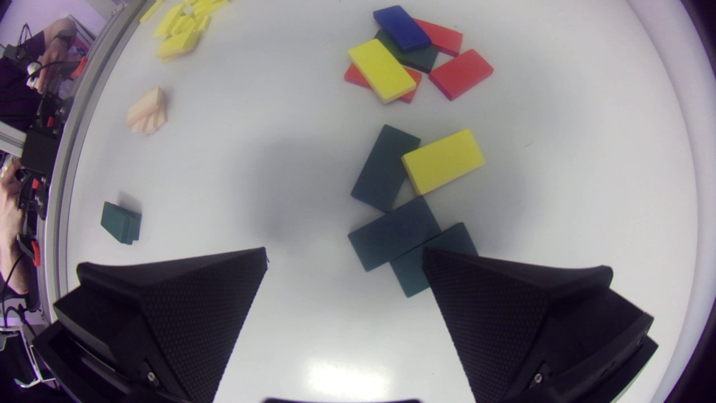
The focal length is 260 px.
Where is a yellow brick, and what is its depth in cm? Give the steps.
Location: (442, 160)
Edges: (434, 141), (452, 180)
Apparent size = sqrt((452 - 434)^2 + (180 - 141)^2) = 43 px
Physical size ≈ 2.1 cm
Depth = focal length * physical size / apparent size = 260 * 2.1 / 43 = 12.7 cm
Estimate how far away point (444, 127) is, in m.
0.134
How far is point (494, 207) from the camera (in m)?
0.122
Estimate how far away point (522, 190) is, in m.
0.122
